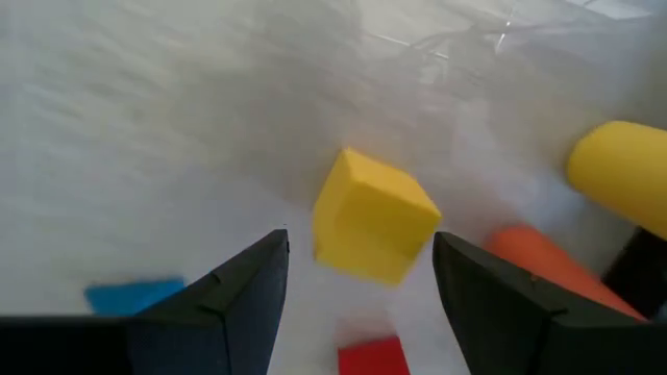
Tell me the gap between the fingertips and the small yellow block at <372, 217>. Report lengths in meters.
~0.014 meters
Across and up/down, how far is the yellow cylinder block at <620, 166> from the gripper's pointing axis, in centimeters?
right by 8.2 centimeters, up by 2.4 centimeters
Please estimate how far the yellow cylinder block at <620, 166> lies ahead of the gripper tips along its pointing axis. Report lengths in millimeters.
~8 millimeters
